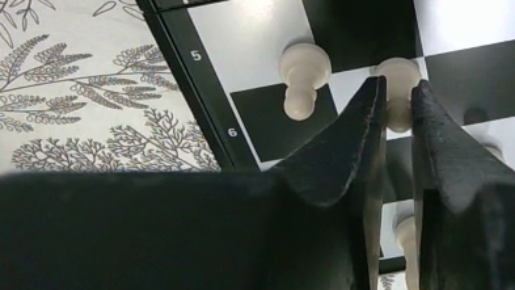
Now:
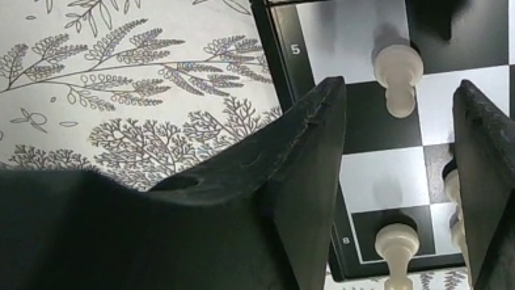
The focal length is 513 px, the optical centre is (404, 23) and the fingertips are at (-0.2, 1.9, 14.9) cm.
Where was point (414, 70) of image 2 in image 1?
[320, 69]
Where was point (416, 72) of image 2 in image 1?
[322, 71]
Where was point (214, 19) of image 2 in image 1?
[118, 29]
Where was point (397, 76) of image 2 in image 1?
[299, 76]
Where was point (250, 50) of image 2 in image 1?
[161, 59]
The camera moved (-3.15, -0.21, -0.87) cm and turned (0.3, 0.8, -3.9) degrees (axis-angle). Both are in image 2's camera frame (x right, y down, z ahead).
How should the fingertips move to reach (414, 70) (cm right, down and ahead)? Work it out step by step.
In image 1: (320, 69)
Lens distortion: small
With the camera's turn undone = (320, 69) rotated by (-0.3, -0.8, 3.9) degrees = (310, 66)
Parallax in x = 310 - 414 = -104 px
Pixels from centre = 310 - 404 = -94 px
Depth = (focal length * move right - pixels from centre * move ahead) / parallax = (513 * (-3.15) - (-94) * (-0.87)) / (-104) = (-1615.95 - 81.78) / (-104) = -1697.73 / (-104) = 16.3 cm
Right of the camera = (x - centre x) * depth / focal length = (414 - 404) * 16.3 / 513 = 0.3 cm
Down from the camera = (y - centre y) * depth / focal length = (70 - 23) * 16.3 / 513 = 1.5 cm
From the fingertips = (right, down, depth) - fingertips = (0.3, 1.5, 16.3) - (-0.2, 1.9, 14.9) = (0.5, -0.4, 1.4) cm
Would the fingertips close on that exact spot? maybe
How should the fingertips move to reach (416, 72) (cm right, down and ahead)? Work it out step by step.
In image 1: (322, 71)
Lens distortion: small
With the camera's turn undone = (322, 71) rotated by (-0.3, -0.8, 3.9) degrees = (311, 68)
Parallax in x = 311 - 416 = -105 px
Pixels from centre = 311 - 404 = -93 px
Depth = (focal length * move right - pixels from centre * move ahead) / parallax = (513 * (-3.15) - (-93) * (-0.87)) / (-105) = (-1615.95 - 80.91) / (-105) = -1696.86 / (-105) = 16.2 cm
Right of the camera = (x - centre x) * depth / focal length = (416 - 404) * 16.2 / 513 = 0.4 cm
Down from the camera = (y - centre y) * depth / focal length = (72 - 23) * 16.2 / 513 = 1.5 cm
From the fingertips = (right, down, depth) - fingertips = (0.4, 1.5, 16.2) - (-0.2, 1.9, 14.9) = (0.6, -0.4, 1.3) cm
Would the fingertips close on that exact spot? maybe
